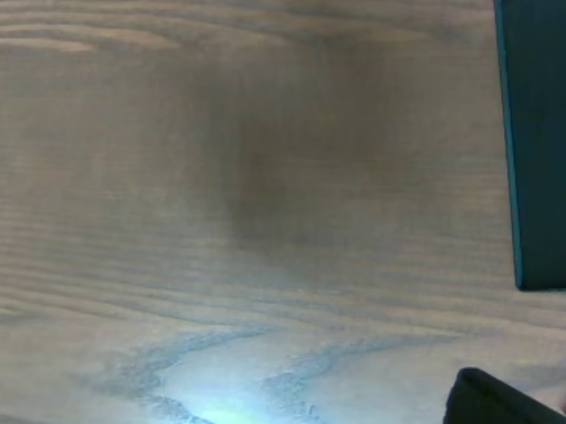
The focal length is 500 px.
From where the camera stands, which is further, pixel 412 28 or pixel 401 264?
pixel 412 28

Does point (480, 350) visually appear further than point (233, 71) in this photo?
No

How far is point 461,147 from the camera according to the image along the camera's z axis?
0.32 metres

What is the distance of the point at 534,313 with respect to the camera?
0.984 feet

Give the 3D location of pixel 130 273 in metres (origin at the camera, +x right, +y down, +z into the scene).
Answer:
(-0.096, 0.039, 0.303)

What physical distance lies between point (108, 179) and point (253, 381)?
155 millimetres

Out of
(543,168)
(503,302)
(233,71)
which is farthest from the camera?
(233,71)

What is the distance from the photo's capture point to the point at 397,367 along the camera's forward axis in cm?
29.4

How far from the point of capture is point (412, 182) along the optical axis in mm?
312

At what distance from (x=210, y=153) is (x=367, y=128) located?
9.8 centimetres

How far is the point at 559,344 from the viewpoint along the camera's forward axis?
297 millimetres

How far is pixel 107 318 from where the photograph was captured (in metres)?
0.30

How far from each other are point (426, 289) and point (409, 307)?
0.01 m

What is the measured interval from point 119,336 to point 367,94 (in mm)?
214

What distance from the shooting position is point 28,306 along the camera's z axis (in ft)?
0.98

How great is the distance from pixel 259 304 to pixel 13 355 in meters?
0.16

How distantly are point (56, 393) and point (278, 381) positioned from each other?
0.14 m

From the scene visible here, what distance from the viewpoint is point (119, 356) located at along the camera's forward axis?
294mm

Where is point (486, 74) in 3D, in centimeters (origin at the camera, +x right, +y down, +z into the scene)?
(12.2, -8.3, 32.4)

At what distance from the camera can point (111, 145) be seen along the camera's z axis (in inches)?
12.46

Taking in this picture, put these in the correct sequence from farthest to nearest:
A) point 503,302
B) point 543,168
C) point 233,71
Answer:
point 233,71 > point 503,302 > point 543,168

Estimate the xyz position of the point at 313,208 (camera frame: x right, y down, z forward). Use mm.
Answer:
(17, -2, 310)

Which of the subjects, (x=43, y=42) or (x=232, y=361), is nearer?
(x=232, y=361)
